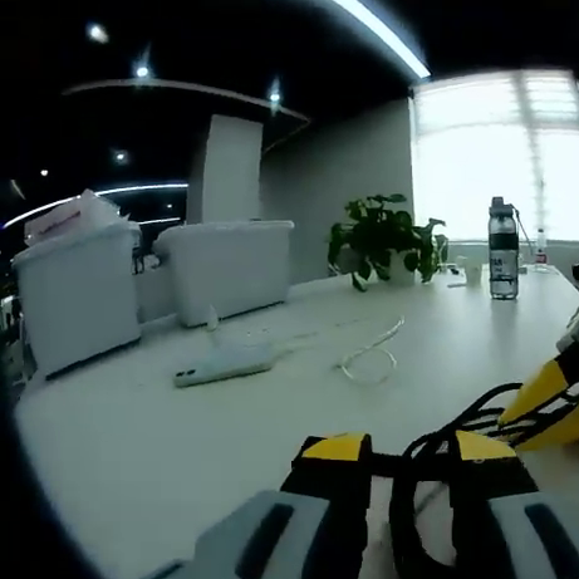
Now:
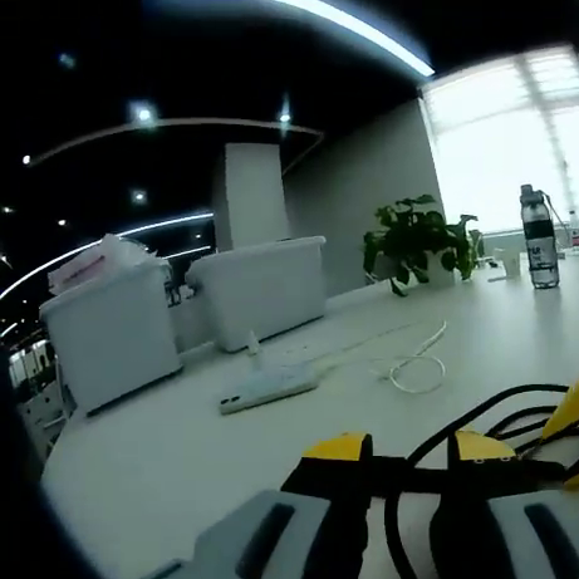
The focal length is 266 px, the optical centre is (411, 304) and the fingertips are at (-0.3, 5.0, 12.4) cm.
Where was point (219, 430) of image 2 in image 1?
[174, 402]
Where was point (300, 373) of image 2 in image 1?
[258, 354]
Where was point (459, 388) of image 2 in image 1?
[409, 383]
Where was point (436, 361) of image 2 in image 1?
[388, 355]
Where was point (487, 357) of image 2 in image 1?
[440, 358]
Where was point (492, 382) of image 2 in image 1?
[442, 380]
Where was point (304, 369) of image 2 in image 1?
[262, 351]
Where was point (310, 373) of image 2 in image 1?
[267, 355]
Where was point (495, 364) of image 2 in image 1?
[447, 366]
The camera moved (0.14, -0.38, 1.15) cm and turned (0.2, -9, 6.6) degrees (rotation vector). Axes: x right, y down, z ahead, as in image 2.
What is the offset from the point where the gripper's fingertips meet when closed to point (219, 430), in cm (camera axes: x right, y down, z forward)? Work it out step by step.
Match in image 1: (174, 402)
Lens distortion: too large to triangulate
Depth: about 21.9 cm
Right of the camera: about -22.1 cm
Down from the camera: about 14.4 cm
Offset = (right, down, depth) - fingertips = (-22.1, 14.4, 21.9) - (-0.3, 5.0, 12.4) = (-21.8, 9.4, 9.5) cm
Between the fingers? no
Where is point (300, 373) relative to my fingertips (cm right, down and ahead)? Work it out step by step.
Match in image 1: (258, 354)
Lens distortion: too large to triangulate
Depth: about 33.3 cm
Right of the camera: about -15.2 cm
Down from the camera: about 9.5 cm
Offset = (right, down, depth) - fingertips = (-15.2, 9.5, 33.3) - (-0.3, 5.0, 12.4) = (-14.9, 4.5, 20.9) cm
Between the fingers? no
